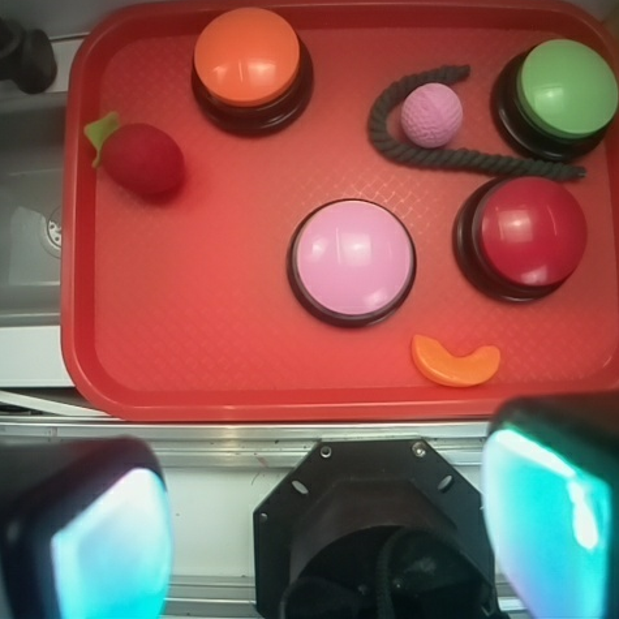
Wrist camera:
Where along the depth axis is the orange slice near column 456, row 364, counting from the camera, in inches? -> 11 inches
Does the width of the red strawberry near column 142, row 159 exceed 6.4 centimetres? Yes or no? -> no
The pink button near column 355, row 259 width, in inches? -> 3 inches
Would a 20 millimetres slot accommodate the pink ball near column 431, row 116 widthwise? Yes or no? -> no
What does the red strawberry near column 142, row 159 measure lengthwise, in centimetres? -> 7 centimetres
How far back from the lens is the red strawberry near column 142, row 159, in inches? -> 11 inches
